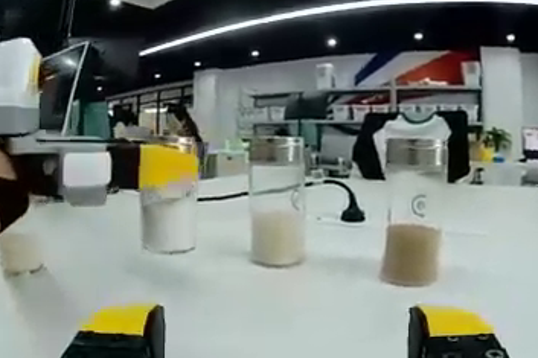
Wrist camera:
Question: what depth is the seasoning bottle seen at 278,157 at
Round it.
Answer: around 29 centimetres

Question: Does the seasoning bottle seen at 278,157 measure less than 2.5 centimetres from side to side? (yes/no)
Answer: no

Question: Whats the length of the seasoning bottle seen at 278,157
Round it.
Answer: around 12 centimetres

